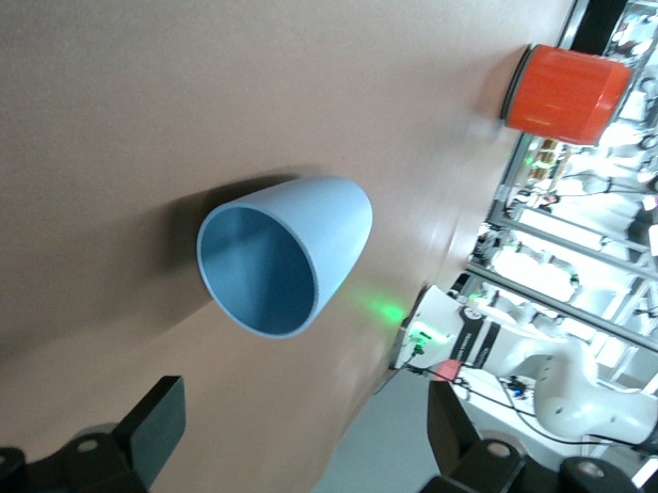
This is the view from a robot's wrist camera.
Question: How far away does the spot at x=451, y=184 sit from the point where this was shot? Tell me briefly.
Answer: Around 0.752 meters.

Question: depth check: the spot at x=596, y=43 beyond the spot at x=598, y=429?
Answer: Yes.

Question: How much further from the camera does the spot at x=284, y=250 appear to be than the spot at x=294, y=205? Tell me briefly.
Answer: 0.064 meters, approximately.

Question: What distance separates the spot at x=598, y=429 from the spot at x=129, y=105? Tell me briefly.
Answer: Roughly 0.934 meters in a straight line.

Question: Depth to the spot at x=129, y=105, please. Tell me briefly.
Answer: Maybe 0.164 meters.

Question: What's the range from the camera to the spot at x=299, y=307? Tell me briefly.
Answer: Looks like 0.243 meters.

